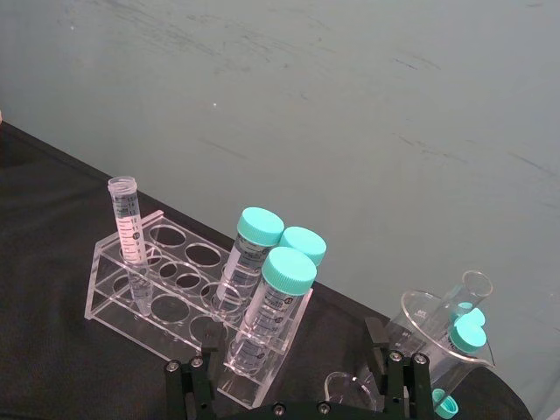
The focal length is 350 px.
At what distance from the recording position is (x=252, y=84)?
0.721m

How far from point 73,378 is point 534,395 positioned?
3.169 ft

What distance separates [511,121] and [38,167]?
0.742m

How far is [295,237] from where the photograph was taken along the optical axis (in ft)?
0.804

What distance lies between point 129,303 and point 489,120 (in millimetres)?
648

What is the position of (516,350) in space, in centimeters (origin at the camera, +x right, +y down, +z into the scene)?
(52.8, 31.0, 75.6)

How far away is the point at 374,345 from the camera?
0.467 feet

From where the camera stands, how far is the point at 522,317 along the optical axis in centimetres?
72.3

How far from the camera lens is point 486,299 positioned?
732 mm

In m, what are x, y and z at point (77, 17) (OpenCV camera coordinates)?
(-0.457, -0.440, 0.774)

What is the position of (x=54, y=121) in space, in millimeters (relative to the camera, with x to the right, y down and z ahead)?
(-586, -234, 893)

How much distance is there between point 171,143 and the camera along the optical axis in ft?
2.702

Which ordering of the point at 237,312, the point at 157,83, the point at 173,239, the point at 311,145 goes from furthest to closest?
1. the point at 157,83
2. the point at 311,145
3. the point at 173,239
4. the point at 237,312

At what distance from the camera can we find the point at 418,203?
70.5cm

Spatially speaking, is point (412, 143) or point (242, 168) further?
point (242, 168)

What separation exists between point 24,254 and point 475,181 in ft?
2.315

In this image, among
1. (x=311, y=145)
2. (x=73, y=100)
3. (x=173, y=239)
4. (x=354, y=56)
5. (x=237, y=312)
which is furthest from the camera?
(x=73, y=100)

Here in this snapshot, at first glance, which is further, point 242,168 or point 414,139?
point 242,168

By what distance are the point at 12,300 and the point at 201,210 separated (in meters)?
0.607

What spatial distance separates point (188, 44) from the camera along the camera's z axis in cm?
72.9

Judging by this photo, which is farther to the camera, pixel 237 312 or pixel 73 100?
pixel 73 100

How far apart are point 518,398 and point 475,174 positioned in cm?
41.3

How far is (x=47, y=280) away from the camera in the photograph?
0.967ft
